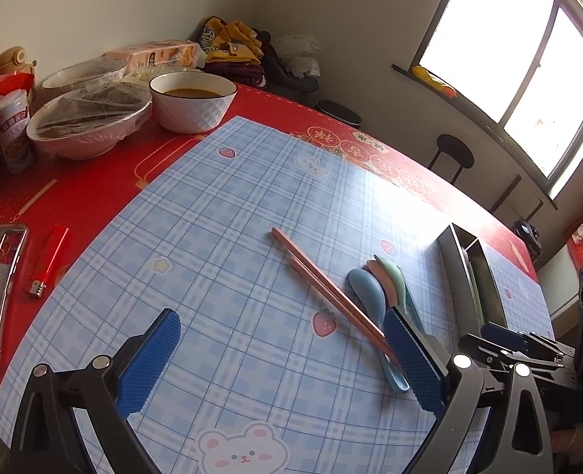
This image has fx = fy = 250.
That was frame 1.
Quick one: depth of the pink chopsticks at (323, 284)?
about 24.7 cm
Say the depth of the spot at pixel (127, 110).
about 24.0 cm
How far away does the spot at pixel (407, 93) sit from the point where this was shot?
about 102.9 cm
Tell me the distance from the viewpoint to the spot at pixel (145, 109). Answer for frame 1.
about 26.1 cm
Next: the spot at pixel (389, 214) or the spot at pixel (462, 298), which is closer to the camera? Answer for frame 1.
the spot at pixel (462, 298)
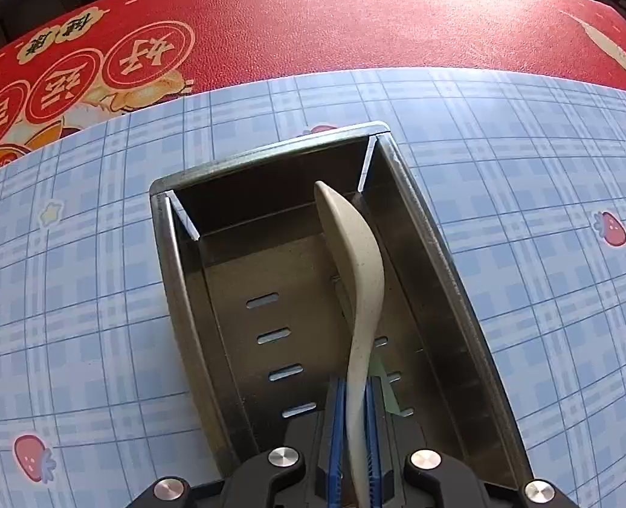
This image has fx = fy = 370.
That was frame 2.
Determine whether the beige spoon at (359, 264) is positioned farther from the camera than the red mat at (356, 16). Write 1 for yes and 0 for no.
0
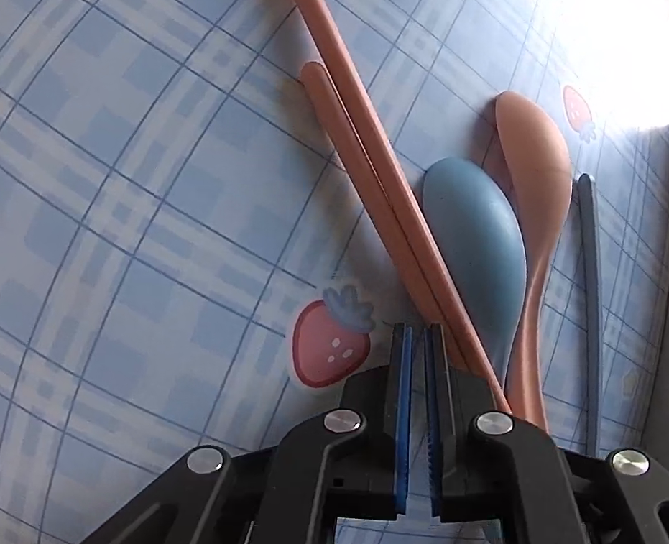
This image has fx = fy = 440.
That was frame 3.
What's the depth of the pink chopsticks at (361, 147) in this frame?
about 11.9 cm
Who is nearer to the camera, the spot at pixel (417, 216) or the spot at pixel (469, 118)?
the spot at pixel (417, 216)
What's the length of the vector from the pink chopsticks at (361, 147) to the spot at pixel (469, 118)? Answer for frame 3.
about 5.5 cm
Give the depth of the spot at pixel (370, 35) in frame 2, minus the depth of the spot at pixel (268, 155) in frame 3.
11.0 cm
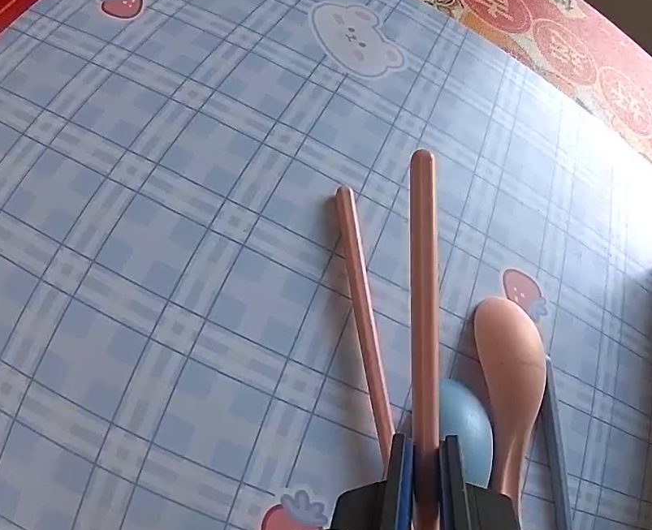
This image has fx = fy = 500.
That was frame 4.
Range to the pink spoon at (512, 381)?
about 19.5 cm
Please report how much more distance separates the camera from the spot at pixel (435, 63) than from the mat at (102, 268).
about 10.6 cm
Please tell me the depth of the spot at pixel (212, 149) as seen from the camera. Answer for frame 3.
about 11.2 cm
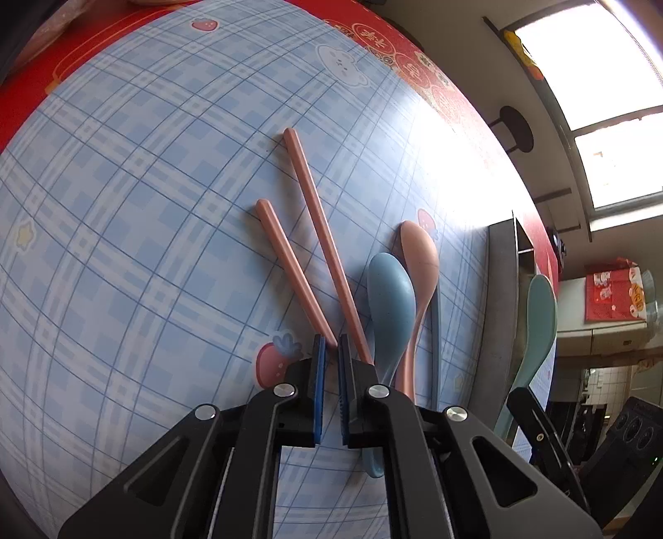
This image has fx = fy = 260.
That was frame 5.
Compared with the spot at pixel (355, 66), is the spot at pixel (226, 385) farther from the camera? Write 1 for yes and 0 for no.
0
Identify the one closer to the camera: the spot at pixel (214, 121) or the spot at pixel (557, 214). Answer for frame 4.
the spot at pixel (214, 121)
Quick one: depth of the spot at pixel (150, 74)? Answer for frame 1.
about 41.8 cm
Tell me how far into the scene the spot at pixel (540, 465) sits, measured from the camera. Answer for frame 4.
about 20.1 cm
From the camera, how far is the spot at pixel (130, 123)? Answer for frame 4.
about 20.8 cm
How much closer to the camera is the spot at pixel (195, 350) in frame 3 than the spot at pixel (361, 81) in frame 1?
94.7 cm
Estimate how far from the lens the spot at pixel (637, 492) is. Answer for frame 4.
about 21.0 cm
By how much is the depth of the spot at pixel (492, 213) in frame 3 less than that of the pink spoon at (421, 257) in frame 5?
3.6 cm
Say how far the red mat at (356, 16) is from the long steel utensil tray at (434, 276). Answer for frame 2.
about 22.0 cm
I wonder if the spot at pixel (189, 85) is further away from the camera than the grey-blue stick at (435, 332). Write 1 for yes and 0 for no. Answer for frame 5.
0
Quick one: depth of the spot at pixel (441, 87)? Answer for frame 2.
about 21.0 cm
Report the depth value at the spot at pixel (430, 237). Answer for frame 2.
about 12.5 cm
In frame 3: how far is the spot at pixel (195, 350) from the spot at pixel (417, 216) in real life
about 7.0 cm
